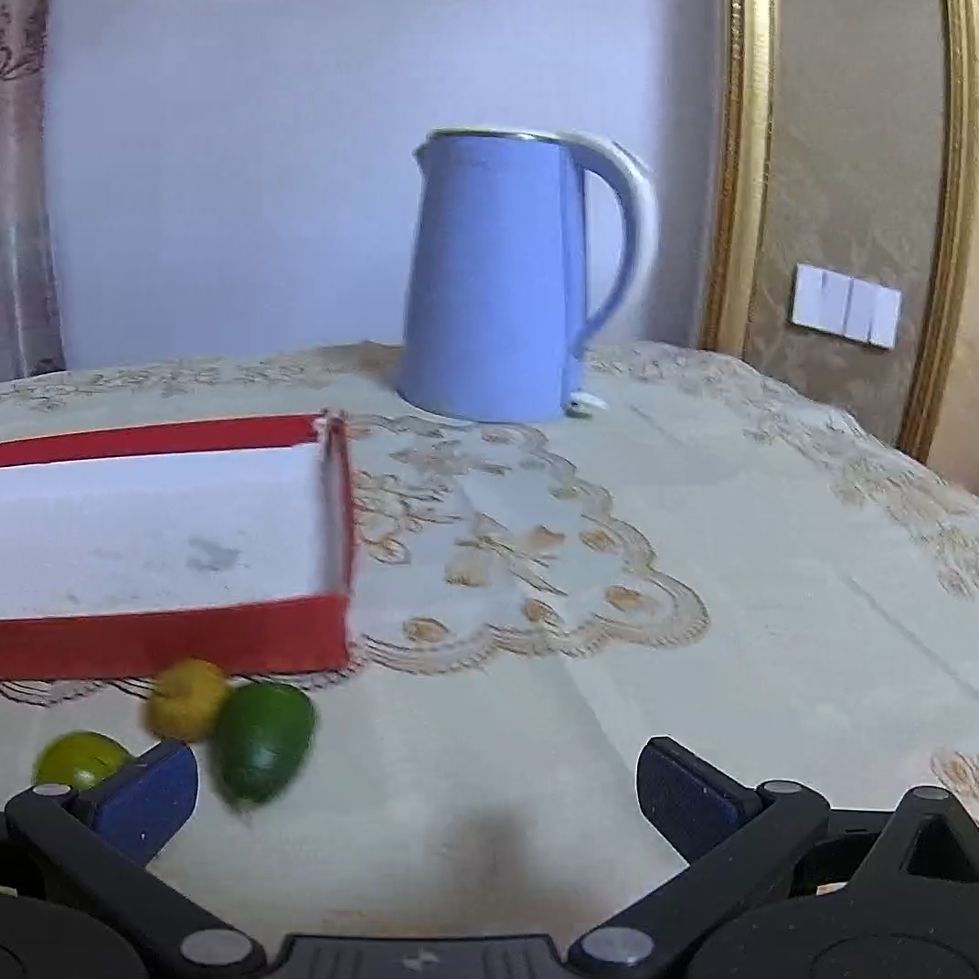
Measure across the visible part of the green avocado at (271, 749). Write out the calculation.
Real span ~ 2.9 cm
Edge pixels: (215, 730), (303, 760)
Apparent span = sqrt((303 - 215)**2 + (760 - 730)**2) = 93 px
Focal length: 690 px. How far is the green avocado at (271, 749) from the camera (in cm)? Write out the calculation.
Distance from the camera = focal length * real span / apparent span = 690 * 2.9 / 93 = 21.5 cm
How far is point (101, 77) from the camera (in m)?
0.915
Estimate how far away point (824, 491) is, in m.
0.435
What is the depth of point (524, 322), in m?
0.476
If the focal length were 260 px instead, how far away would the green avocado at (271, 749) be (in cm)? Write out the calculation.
Distance from the camera = focal length * real span / apparent span = 260 * 2.9 / 93 = 8.1 cm
